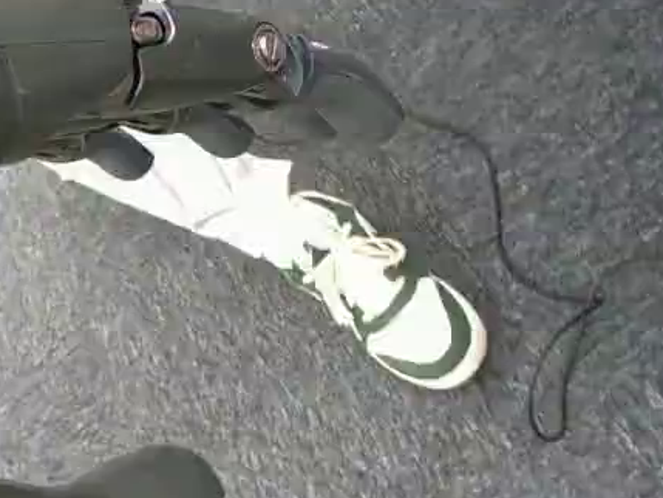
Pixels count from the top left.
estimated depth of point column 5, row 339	102.2 cm.
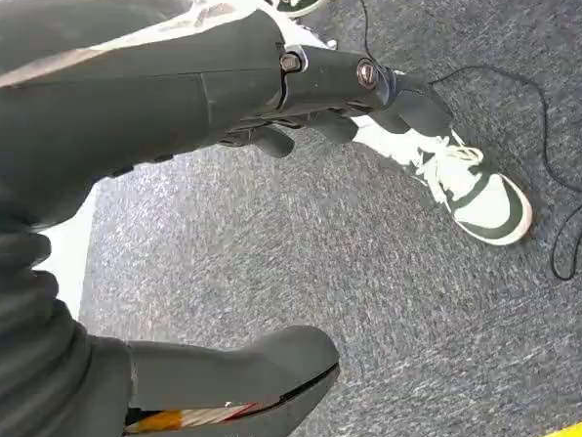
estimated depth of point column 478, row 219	58.1 cm.
